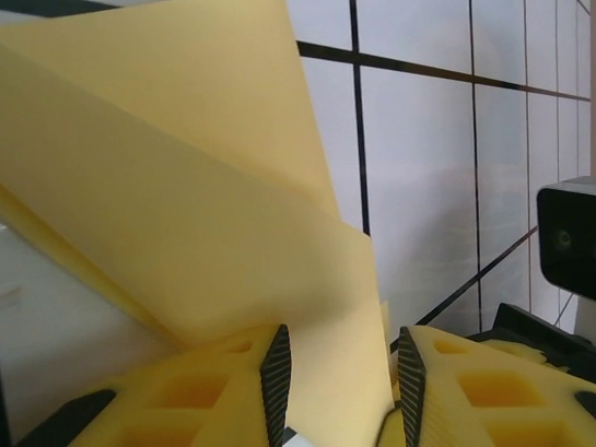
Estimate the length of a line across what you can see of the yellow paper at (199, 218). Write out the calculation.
Physical size ≈ 3.4 cm
Edge pixels: (136, 300), (239, 169)
Apparent size = √((239 - 136)² + (300 - 169)²) = 167 px
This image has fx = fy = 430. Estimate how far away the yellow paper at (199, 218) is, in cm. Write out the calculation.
Depth = focal length · physical size / apparent size = 430 · 3.4 / 167 = 8.8 cm
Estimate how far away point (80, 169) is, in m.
0.072
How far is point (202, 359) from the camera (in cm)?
7.4
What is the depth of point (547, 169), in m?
0.342
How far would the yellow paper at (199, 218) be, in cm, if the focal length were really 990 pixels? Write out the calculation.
Depth = focal length · physical size / apparent size = 990 · 3.4 / 167 = 20.2 cm
